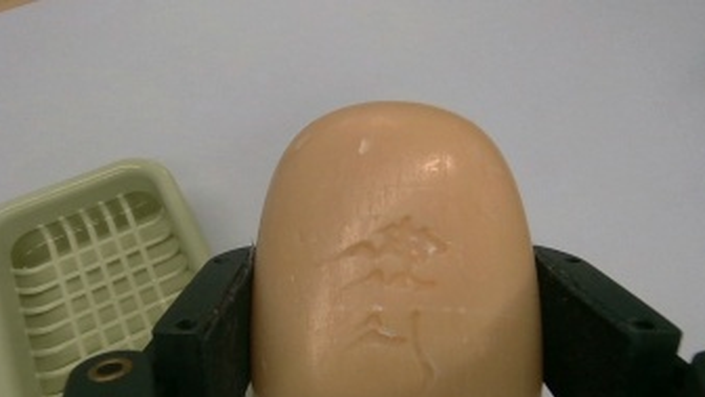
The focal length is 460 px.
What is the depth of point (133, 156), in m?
0.244
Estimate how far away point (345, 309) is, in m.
0.074
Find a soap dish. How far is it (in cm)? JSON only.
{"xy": [87, 253], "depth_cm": 20.1}
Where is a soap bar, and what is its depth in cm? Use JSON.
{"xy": [399, 370], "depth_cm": 7.2}
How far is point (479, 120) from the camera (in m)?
0.265
